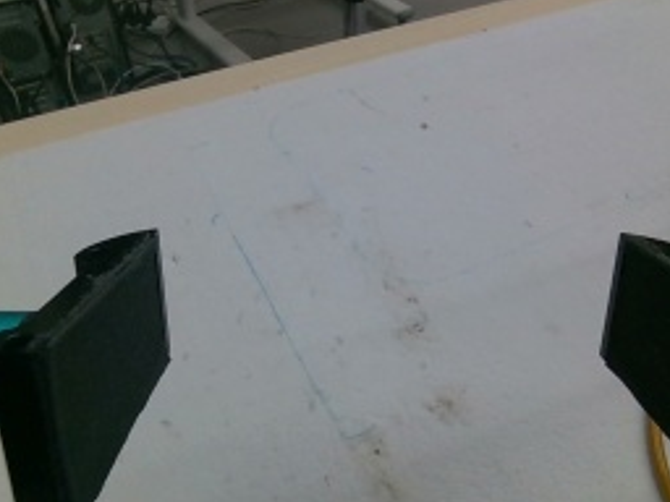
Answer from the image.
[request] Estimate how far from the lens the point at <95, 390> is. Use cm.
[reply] 8 cm
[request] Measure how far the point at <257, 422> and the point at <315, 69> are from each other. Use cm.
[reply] 30 cm
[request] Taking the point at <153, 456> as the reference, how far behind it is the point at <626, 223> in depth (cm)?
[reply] 8 cm
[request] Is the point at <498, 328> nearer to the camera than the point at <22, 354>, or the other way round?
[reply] the point at <22, 354>
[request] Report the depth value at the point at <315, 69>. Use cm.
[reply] 44 cm
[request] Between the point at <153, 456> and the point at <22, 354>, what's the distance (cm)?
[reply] 18 cm
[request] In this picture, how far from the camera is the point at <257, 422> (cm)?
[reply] 23 cm
